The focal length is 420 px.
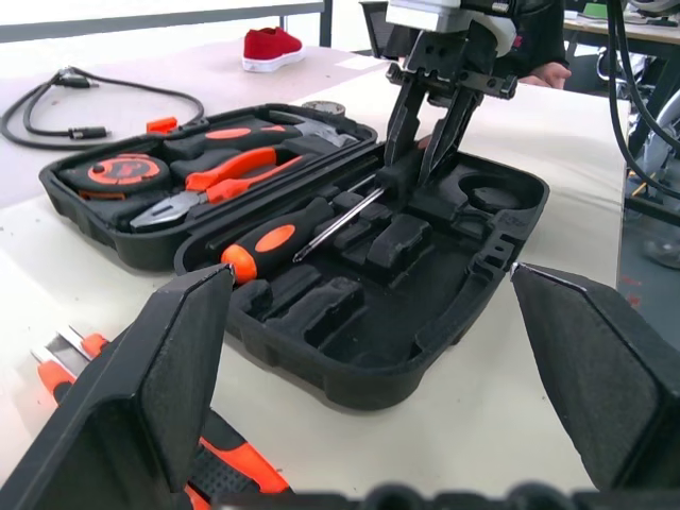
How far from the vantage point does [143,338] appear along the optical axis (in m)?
0.07

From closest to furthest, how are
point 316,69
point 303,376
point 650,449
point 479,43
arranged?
point 650,449 < point 303,376 < point 479,43 < point 316,69

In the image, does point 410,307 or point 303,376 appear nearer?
point 303,376

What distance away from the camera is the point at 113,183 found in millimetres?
273

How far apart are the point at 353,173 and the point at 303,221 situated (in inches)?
3.21

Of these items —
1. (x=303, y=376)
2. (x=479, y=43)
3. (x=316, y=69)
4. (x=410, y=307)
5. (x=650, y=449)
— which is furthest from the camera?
(x=316, y=69)

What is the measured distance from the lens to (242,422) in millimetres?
168

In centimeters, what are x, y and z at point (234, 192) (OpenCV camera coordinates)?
(-6.8, -4.3, 27.5)

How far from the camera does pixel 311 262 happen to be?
24.4 centimetres

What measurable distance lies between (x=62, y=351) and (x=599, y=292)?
0.21 metres

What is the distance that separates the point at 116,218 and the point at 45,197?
0.397 ft

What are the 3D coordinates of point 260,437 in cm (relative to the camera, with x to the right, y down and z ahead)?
(-3.0, 7.0, 16.3)

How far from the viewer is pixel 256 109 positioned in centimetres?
41.7

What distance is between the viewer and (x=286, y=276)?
0.743ft

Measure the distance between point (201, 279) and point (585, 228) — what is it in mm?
316

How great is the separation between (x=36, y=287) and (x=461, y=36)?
29.1 cm

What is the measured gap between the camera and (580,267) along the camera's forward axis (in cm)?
27.2

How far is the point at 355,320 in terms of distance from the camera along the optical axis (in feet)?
0.68

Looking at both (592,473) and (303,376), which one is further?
(303,376)

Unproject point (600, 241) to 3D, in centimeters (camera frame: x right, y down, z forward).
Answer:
(18.9, -1.2, 30.1)

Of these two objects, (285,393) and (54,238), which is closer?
(285,393)

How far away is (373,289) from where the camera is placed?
22.8 centimetres
